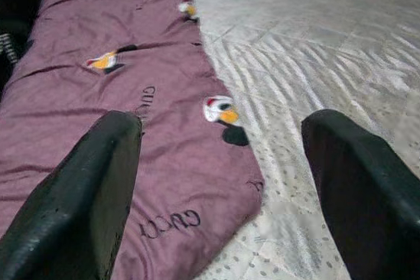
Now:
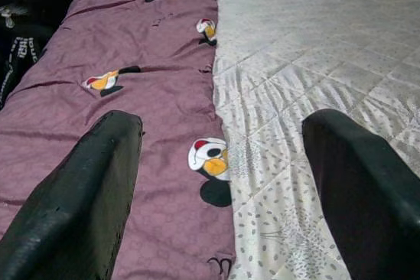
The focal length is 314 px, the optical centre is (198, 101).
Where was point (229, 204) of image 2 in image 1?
[248, 144]
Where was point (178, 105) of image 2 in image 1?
[183, 72]
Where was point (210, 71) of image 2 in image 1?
[200, 44]
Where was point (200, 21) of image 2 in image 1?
[181, 2]
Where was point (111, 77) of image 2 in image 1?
[111, 57]
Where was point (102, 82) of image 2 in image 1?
[102, 62]
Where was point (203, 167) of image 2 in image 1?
[219, 118]
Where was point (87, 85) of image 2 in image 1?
[88, 66]
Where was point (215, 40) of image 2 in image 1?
[197, 18]
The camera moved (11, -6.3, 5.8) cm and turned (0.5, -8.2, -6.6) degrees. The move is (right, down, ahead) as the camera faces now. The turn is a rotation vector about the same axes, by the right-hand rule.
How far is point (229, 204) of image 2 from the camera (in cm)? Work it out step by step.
Same point in image 1: (248, 144)
Lens distortion: small
With the camera's turn undone = (248, 144) rotated by (-0.5, 8.2, 6.6) degrees = (290, 157)
Parallax in x = 290 - 229 = 61 px
Pixels from centre = 290 - 198 = 92 px
Depth = (focal length * move right - pixels from centre * move ahead) / parallax = (314 * 11 - 92 * 5.8) / 61 = (3454 - 533.6) / 61 = 2920.4 / 61 = 47.9 cm
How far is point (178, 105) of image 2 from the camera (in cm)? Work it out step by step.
Same point in image 1: (183, 72)
Lens distortion: small
With the camera's turn undone = (183, 72) rotated by (-0.5, 8.2, 6.6) degrees = (231, 76)
Parallax in x = 231 - 178 = 53 px
Pixels from centre = 231 - 198 = 33 px
Depth = (focal length * move right - pixels from centre * move ahead) / parallax = (314 * 11 - 33 * 5.8) / 53 = (3454 - 191.4) / 53 = 3262.6 / 53 = 61.6 cm
